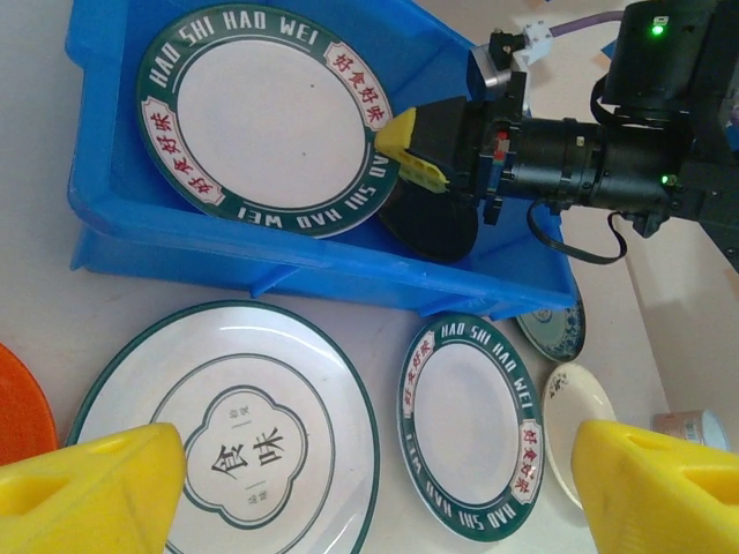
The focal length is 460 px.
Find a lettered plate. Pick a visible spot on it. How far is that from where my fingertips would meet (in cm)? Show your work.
Where the fingertips would meet: at (377, 445), depth ~ 9.4 cm
Lettered plate: at (266, 401), depth ~ 27.9 cm
Forward = object depth - fingertip depth = 27.9 - 9.4 = 18.5 cm
Right of the fingertips ~ -6.6 cm
Down from the fingertips ~ 4.2 cm
Distance = sqrt(forward**2 + right**2 + down**2) = sqrt(18.5**2 + (-6.6)**2 + 4.2**2) = 20.1 cm
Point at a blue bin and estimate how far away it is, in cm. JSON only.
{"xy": [142, 231], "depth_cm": 17.6}
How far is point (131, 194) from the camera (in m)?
0.266
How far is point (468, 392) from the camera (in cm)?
39.8
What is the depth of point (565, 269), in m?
0.386
